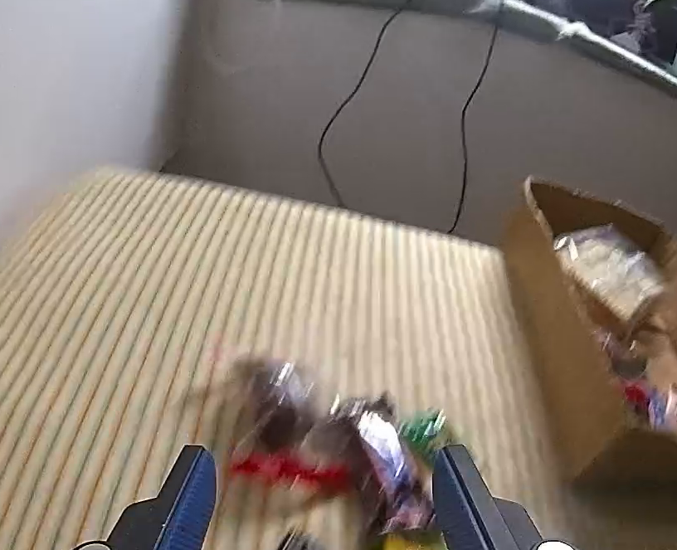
whats closer to the camera the spot at (671, 206) or the spot at (160, 432)
1: the spot at (671, 206) 2: the spot at (160, 432)
2: the spot at (160, 432)
Of the spot at (369, 369) and the spot at (622, 445), which sits deeper in the scene?
1: the spot at (369, 369) 2: the spot at (622, 445)
1: the spot at (369, 369)
Which of the spot at (558, 434) and the spot at (663, 384) is at the front, depth-wise?
1: the spot at (663, 384) 2: the spot at (558, 434)
2: the spot at (558, 434)
